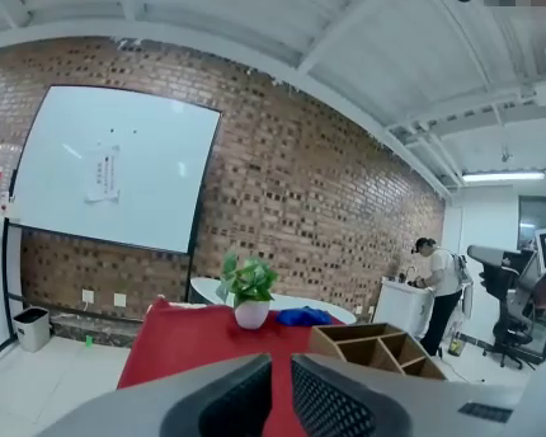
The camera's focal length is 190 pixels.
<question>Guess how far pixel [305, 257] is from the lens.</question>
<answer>2.17 m.</answer>
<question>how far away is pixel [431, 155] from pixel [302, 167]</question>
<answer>3.33 m.</answer>
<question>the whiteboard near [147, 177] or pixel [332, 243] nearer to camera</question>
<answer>The whiteboard near [147, 177].</answer>
